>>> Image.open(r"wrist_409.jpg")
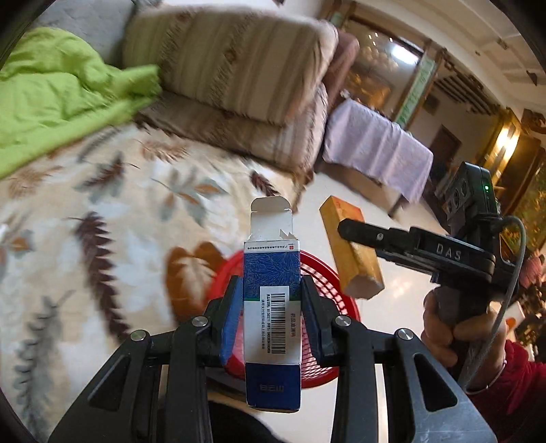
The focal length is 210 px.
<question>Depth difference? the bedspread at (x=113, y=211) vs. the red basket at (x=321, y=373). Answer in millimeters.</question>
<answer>62 mm.</answer>
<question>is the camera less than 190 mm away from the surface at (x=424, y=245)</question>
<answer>yes</answer>
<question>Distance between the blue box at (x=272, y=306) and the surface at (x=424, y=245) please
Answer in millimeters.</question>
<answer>The distance is about 105 mm.</answer>
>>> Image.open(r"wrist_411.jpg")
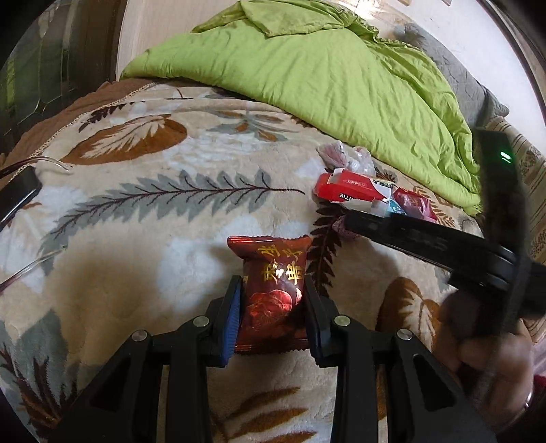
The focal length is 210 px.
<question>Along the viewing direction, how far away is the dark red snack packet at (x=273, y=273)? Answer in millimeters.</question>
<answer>101 mm, roughly.</answer>
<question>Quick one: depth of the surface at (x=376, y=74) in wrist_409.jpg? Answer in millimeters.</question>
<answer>Its depth is about 2525 mm.</answer>
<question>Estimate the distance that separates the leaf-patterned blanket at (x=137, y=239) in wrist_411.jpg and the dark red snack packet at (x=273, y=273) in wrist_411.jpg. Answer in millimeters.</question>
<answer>100 mm or so.</answer>
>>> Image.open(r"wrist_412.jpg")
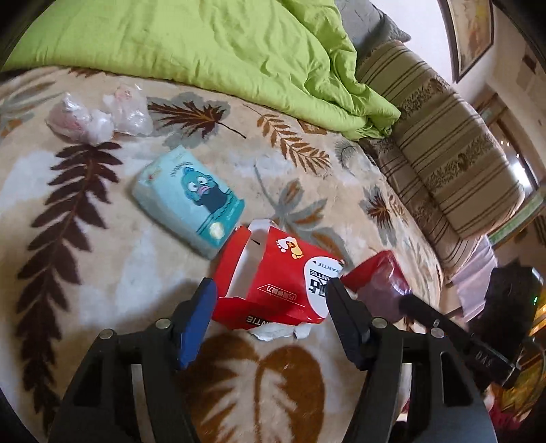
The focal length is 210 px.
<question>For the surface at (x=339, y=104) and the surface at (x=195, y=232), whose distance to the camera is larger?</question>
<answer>The surface at (x=339, y=104), it's more distant.</answer>
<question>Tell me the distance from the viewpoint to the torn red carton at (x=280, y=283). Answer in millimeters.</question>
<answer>Roughly 131 mm from the viewpoint.</answer>
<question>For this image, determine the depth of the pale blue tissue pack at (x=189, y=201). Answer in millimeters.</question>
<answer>Roughly 128 mm.</answer>
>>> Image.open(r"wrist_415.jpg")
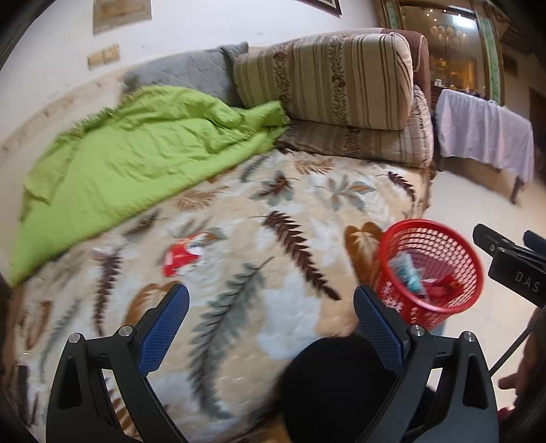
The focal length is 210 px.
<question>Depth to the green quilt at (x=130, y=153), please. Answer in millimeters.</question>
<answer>Maybe 580 mm.</answer>
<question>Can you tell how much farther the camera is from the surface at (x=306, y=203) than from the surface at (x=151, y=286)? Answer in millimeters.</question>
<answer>137 mm, approximately.</answer>
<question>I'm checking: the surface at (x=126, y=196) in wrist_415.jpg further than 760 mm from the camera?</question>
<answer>no</answer>
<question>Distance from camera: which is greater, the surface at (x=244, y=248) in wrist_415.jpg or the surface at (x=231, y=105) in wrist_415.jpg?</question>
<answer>The surface at (x=231, y=105) in wrist_415.jpg is more distant.</answer>
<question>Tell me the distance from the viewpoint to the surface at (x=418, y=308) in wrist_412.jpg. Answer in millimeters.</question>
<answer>131 mm from the camera.</answer>
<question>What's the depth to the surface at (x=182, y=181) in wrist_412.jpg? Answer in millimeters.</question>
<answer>Depth: 131 mm.</answer>
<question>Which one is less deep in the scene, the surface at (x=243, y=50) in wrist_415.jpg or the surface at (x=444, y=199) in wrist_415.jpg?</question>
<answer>The surface at (x=243, y=50) in wrist_415.jpg is nearer.</answer>
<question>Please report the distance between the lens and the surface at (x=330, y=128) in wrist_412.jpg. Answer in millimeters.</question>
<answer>Approximately 490 mm.</answer>
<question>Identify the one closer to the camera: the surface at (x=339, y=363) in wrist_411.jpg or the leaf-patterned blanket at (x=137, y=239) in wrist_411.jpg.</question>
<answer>Looks like the surface at (x=339, y=363) in wrist_411.jpg.</answer>
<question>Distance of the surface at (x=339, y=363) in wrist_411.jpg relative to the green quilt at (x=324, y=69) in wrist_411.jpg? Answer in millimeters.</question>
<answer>Just about 522 mm.</answer>
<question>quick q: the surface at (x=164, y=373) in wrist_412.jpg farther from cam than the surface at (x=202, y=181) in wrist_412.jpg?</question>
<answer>no</answer>
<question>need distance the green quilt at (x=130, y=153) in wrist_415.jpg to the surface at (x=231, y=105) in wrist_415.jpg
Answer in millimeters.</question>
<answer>roughly 576 mm</answer>
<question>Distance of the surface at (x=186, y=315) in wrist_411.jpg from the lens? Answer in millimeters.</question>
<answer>That's 106 mm.</answer>
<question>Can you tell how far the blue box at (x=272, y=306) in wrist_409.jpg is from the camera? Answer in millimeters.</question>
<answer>The depth is 95 mm.</answer>
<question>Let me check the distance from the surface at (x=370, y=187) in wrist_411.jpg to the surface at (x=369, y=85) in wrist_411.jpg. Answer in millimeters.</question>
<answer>I get 414 mm.</answer>
